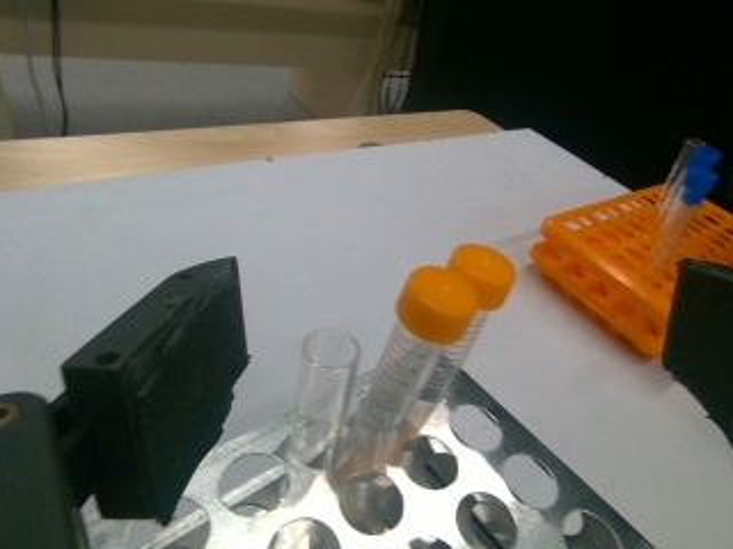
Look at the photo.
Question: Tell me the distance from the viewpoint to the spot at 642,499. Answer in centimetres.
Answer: The depth is 24.7 cm.

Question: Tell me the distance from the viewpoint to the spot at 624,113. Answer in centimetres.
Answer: The depth is 112.2 cm.

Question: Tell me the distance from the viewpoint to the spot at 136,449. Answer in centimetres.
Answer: The depth is 6.6 cm.

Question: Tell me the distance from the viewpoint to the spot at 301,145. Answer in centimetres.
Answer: The depth is 51.1 cm.

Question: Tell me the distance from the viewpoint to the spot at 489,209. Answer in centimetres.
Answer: The depth is 45.4 cm.

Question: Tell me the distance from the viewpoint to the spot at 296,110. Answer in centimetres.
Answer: The depth is 218.8 cm.

